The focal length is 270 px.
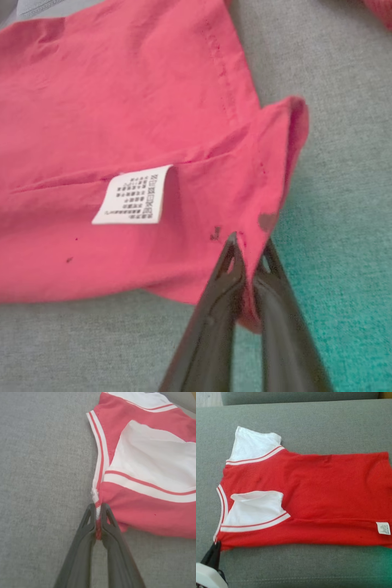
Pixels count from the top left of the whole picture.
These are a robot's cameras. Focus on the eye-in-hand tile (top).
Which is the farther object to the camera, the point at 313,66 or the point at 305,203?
the point at 313,66

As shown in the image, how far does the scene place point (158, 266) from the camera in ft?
0.416

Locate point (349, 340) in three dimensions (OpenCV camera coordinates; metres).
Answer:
(0.060, 0.057, 0.093)

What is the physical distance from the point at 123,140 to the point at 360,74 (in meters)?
0.133

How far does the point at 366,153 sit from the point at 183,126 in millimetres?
95

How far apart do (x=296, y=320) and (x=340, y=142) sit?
0.092m

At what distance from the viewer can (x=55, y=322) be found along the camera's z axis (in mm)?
150

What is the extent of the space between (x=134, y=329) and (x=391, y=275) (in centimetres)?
11.8

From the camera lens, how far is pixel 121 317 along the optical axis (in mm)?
135

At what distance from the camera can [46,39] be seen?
0.813 feet

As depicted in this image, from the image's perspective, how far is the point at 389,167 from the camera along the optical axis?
0.346 feet

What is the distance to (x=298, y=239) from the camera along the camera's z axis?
0.366ft

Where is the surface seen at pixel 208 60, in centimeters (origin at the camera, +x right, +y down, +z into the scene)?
(0.8, -7.9, 16.4)

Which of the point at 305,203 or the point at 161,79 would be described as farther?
the point at 161,79

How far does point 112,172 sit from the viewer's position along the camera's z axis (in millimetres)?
153

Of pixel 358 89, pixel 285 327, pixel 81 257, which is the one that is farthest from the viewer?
pixel 81 257

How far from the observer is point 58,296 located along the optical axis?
0.147 meters
